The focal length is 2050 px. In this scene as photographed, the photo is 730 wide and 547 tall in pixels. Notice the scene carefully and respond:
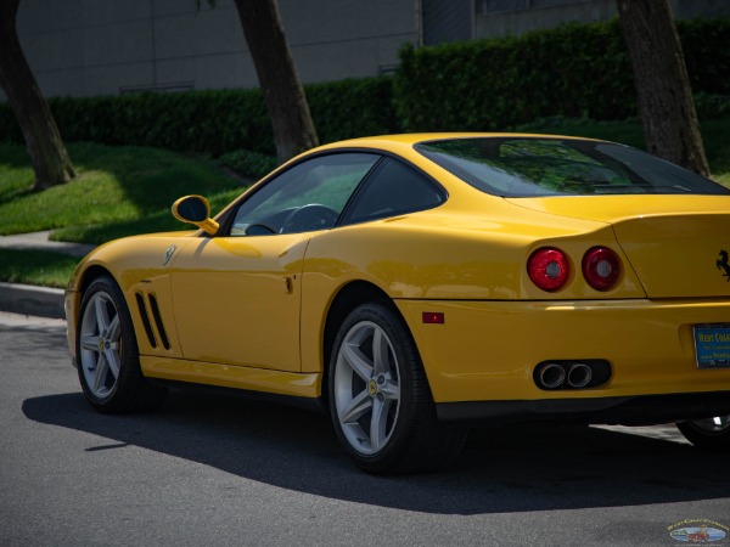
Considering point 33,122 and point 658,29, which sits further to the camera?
point 33,122

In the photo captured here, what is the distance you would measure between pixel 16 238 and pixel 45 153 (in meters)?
6.50

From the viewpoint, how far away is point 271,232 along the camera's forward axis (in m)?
9.96

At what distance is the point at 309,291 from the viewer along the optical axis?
29.4 feet

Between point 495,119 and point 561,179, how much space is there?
20433 mm

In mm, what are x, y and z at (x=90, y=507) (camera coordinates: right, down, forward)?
(-1047, 894, 7836)

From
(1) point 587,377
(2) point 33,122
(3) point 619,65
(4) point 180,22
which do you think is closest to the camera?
(1) point 587,377

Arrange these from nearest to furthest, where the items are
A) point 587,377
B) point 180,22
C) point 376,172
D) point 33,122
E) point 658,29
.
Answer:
1. point 587,377
2. point 376,172
3. point 658,29
4. point 33,122
5. point 180,22

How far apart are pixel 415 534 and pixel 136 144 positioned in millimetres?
33412

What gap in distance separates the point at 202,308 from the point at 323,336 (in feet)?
4.24

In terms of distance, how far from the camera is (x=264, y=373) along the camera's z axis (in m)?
9.47

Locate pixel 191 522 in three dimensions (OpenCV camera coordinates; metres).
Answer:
(-0.63, 0.91, 7.47)

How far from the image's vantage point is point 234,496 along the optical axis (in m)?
8.08

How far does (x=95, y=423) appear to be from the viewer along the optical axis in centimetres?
1066

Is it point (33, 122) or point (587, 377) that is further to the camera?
point (33, 122)

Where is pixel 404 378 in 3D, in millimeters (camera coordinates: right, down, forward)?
(157, 419, 8164)

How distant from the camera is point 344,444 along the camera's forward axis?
8.70m

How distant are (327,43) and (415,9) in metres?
2.79

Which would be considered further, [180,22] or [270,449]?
[180,22]

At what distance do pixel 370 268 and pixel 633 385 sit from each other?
1329 mm

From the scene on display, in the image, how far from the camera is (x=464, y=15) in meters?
36.0

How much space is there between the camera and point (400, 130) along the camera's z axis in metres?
32.5

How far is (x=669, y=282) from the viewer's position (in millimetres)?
7770
